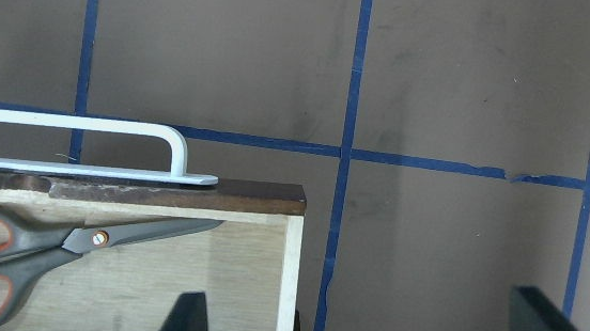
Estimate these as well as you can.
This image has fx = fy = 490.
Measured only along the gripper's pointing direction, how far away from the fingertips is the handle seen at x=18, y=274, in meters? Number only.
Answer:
0.161
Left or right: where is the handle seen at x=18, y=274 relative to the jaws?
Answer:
left
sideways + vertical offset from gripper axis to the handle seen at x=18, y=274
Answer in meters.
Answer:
0.211 left, 0.060 down
